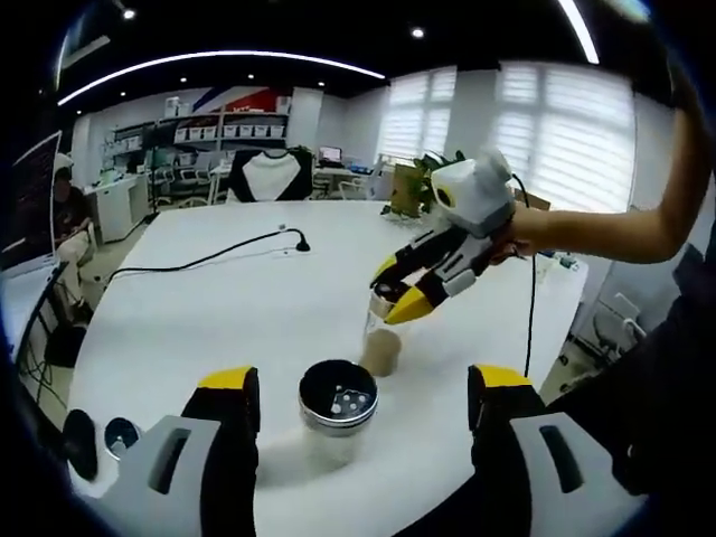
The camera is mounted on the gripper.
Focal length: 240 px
Which of these is closer to the viewer: the surface at 397,452 or the surface at 238,141?
The closer one is the surface at 397,452.
Need depth of the surface at 554,250 from the camera. In m, please. Round it.
Somewhere near 0.2 meters.
What's the distance to the surface at 497,131 from the camera position in m? Round it.
That's 2.0 meters.
